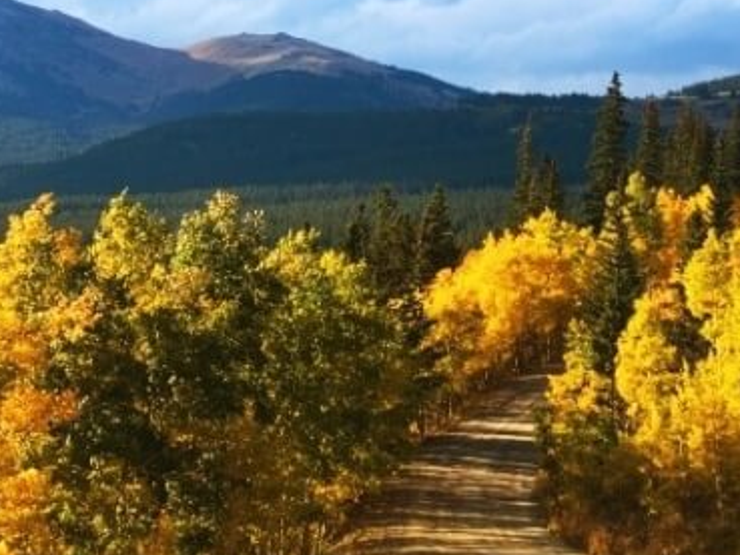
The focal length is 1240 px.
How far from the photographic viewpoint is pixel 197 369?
3458 centimetres

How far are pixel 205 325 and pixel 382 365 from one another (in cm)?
1651

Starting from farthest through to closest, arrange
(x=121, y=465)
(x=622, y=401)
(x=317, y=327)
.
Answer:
(x=622, y=401) > (x=317, y=327) > (x=121, y=465)

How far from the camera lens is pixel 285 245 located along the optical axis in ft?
191

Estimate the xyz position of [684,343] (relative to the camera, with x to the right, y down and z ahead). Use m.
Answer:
(20.02, 4.22, 78.58)

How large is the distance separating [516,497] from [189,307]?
44767 millimetres

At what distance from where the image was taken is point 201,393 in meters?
34.9

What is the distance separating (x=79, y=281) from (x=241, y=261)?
5.99 m

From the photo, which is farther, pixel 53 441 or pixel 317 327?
pixel 317 327

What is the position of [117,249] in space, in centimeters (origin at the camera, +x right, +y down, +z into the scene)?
(-951, -105, 4652)

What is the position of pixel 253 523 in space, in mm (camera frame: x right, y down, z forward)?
(-3553, 7529, 37655)

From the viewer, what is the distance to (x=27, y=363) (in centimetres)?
2919

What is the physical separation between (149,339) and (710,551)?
111ft

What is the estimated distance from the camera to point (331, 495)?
49923 millimetres

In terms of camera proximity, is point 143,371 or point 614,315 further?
point 614,315

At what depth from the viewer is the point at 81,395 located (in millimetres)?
33259

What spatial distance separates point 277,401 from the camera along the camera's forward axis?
1598 inches

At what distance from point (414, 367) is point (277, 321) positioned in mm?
30558

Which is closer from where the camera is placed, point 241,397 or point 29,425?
point 29,425

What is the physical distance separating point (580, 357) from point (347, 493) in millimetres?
25866

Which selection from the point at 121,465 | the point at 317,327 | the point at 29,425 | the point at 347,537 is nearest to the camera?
the point at 29,425

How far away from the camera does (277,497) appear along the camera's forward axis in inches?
1453

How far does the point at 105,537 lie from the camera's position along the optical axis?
33.7m
